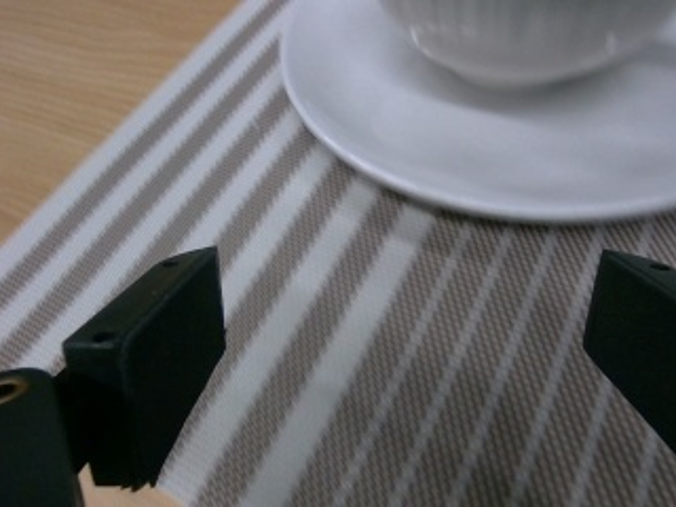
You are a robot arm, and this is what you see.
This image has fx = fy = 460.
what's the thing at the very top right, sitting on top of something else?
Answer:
a white ribbed bowl or cup
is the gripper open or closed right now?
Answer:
it's open
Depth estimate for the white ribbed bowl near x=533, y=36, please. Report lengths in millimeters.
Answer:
130mm.
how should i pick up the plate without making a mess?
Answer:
take off whatever is sitting on it first, then grip it gently by the rim and keep it level.
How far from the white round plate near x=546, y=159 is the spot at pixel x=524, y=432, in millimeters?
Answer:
92mm.
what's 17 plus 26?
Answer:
43
